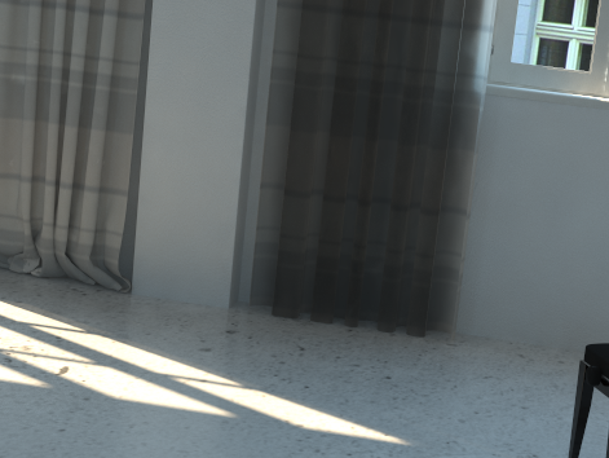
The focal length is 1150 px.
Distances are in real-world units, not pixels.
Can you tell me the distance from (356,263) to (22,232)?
4.22 feet

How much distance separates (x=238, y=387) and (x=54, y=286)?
1.22 metres

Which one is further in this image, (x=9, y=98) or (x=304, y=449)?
(x=9, y=98)

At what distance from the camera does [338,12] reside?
4.11 meters

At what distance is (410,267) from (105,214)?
3.78 feet

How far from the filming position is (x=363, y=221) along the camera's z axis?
4.09 meters

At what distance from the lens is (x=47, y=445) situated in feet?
9.47

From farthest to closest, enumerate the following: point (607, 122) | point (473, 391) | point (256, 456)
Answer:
point (607, 122)
point (473, 391)
point (256, 456)

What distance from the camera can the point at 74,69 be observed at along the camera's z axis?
426 cm

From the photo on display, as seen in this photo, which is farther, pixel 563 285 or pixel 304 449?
pixel 563 285

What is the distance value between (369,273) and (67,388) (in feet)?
4.36

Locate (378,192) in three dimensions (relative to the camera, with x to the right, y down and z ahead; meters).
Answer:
(0.27, -0.13, 4.18)

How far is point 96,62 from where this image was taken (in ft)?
14.1

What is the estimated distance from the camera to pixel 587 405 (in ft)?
9.69

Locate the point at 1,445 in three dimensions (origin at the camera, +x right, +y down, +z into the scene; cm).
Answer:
(-72, 52, 287)

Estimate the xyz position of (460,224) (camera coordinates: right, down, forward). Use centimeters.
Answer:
(57, -2, 413)

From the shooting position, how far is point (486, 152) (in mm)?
4083

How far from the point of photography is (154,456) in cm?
287

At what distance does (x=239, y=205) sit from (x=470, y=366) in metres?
1.04

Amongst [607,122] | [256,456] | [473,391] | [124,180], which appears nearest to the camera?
[256,456]

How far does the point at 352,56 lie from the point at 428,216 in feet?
2.04

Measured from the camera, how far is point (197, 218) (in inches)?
167

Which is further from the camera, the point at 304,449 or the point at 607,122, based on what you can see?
the point at 607,122
